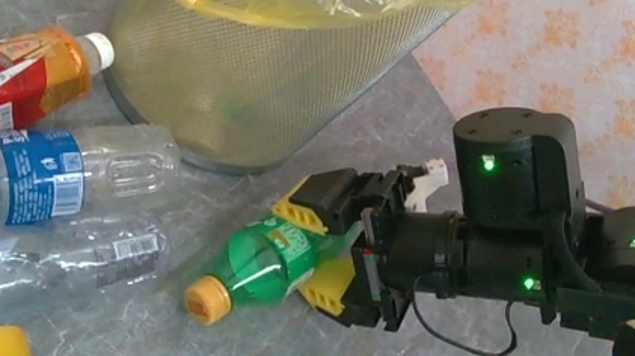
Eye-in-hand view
The answer for where the blue-label bottle located at x=47, y=175 is vertically in the image relative to the red bottle located at x=8, y=80 is down.
In image coordinates, the blue-label bottle located at x=47, y=175 lies on the following side of the gripper: left.
Direction to move the gripper sideways, away from the red bottle located at x=8, y=80: right.
